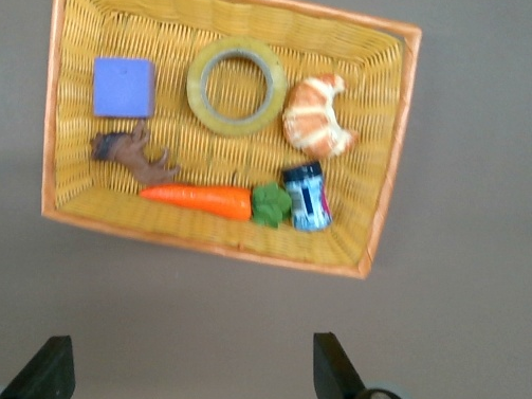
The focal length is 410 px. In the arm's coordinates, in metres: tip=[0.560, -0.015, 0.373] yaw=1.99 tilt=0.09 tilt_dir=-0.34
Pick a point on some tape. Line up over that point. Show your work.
Tape: at (245, 47)
Where the gripper would land: (226, 190)
Offset right in the picture ≈ 0.025 m
Offset up in the picture ≈ 0.163 m
Picture right, in the arm's axes = (cos(yaw), sin(yaw)) = (cos(1.99), sin(1.99)) = (-0.407, 0.913)
Picture up, in the arm's axes = (-sin(yaw), cos(yaw)) = (-0.913, -0.407)
Move = offset right * picture right + offset up * picture up = 0.025 * (-0.407, 0.913) + 0.163 * (-0.913, -0.407) = (-0.159, -0.044) m
New position = tip + move = (0.560, -0.015) + (-0.159, -0.044) = (0.401, -0.059) m
Length of the move = sqrt((-0.159)^2 + (-0.044)^2) = 0.165 m
Already lined up (within 0.02 m)? 0.165 >= 0.02, so no
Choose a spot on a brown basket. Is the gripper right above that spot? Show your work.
Brown basket: at (111, 12)
Where the gripper would land: (226, 190)
Offset right in the picture ≈ -0.132 m
Offset up in the picture ≈ 0.211 m
Picture right, in the arm's axes = (cos(yaw), sin(yaw)) = (cos(1.99), sin(1.99)) = (-0.407, 0.913)
Picture up, in the arm's axes = (-sin(yaw), cos(yaw)) = (-0.913, -0.407)
Move = offset right * picture right + offset up * picture up = -0.132 * (-0.407, 0.913) + 0.211 * (-0.913, -0.407) = (-0.139, -0.206) m
New position = tip + move = (0.560, -0.015) + (-0.139, -0.206) = (0.421, -0.221) m
Length of the move = sqrt((-0.139)^2 + (-0.206)^2) = 0.249 m
Lined up (within 0.02 m)? 0.249 >= 0.02, so no
